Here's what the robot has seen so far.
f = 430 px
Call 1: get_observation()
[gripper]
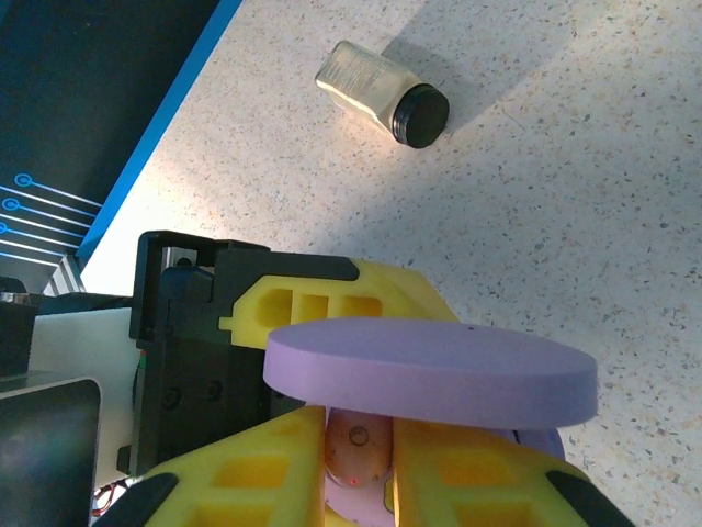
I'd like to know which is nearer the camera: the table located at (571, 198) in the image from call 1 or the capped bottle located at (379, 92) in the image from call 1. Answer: the table
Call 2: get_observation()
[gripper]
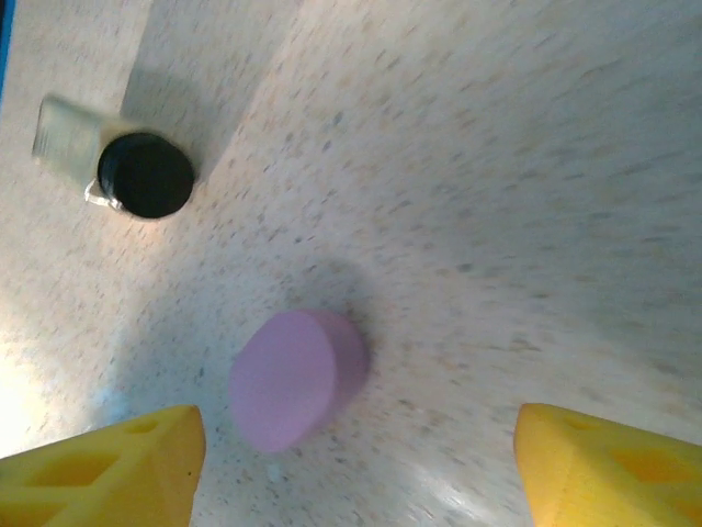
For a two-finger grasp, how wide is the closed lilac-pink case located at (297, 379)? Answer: 4.2 centimeters
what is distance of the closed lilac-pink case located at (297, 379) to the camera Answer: 14.8 centimeters
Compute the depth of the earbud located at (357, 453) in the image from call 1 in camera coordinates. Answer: 8.6 centimeters
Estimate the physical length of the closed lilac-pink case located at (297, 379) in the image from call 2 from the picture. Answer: 6.1 centimeters
